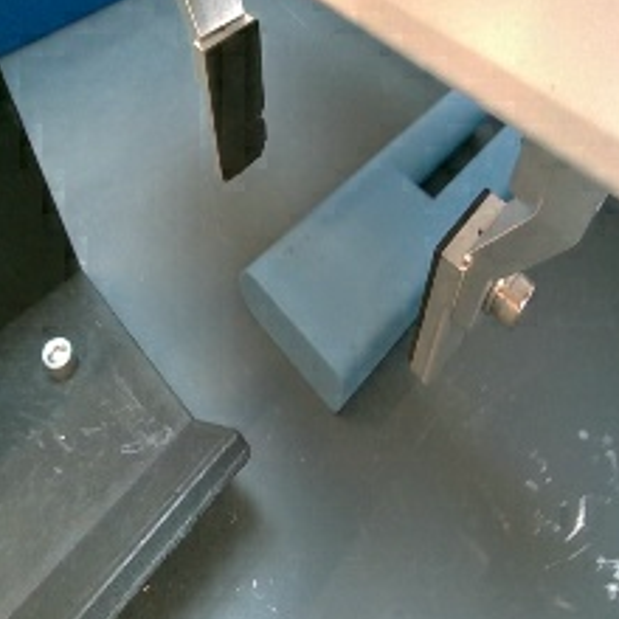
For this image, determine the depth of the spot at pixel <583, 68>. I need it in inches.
2.1 inches or so.
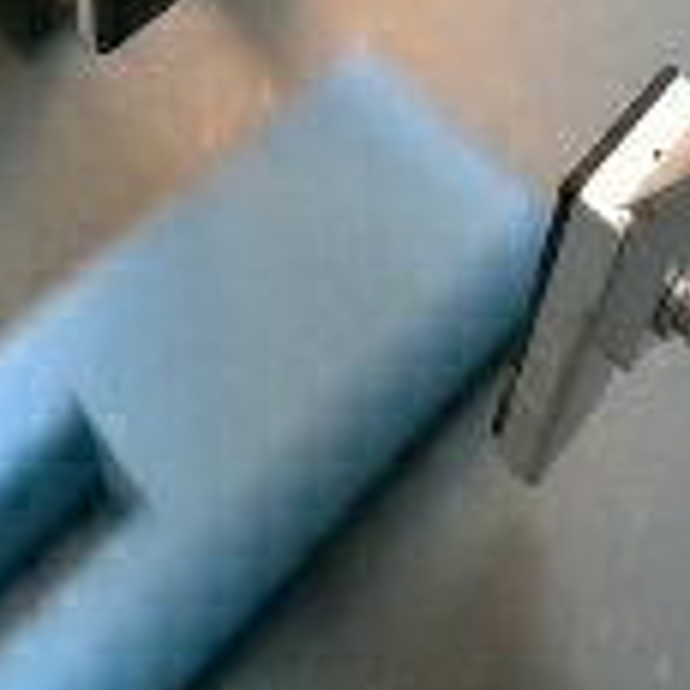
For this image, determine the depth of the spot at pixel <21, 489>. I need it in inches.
5.5 inches or so.
